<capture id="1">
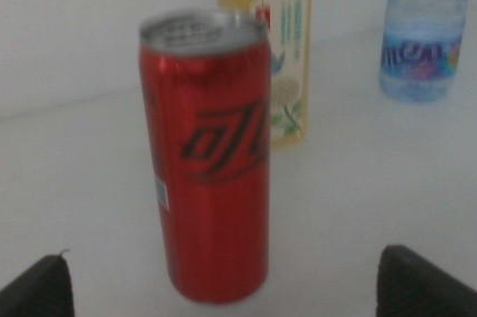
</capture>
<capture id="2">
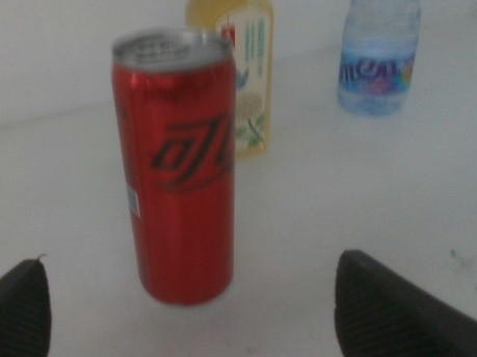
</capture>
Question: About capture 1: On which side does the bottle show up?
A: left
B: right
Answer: B

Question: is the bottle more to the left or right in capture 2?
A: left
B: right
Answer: B

